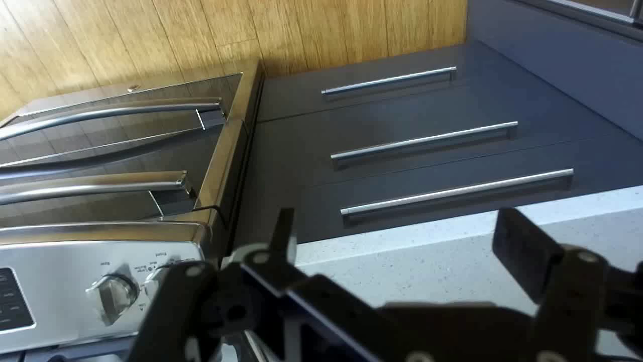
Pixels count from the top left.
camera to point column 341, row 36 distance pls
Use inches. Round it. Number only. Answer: 46
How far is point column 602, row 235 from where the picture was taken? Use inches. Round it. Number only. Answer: 18
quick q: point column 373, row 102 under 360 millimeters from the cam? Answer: no
